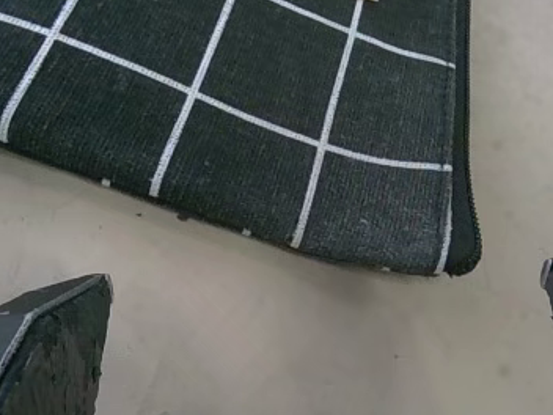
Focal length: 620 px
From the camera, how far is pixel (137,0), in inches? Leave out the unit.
5.7
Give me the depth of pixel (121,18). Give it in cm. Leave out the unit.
14.2
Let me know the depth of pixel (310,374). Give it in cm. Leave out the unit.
12.6
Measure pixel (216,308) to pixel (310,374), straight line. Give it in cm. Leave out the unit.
2.4
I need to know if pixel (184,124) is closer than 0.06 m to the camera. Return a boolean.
false
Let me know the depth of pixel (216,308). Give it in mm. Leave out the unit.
128
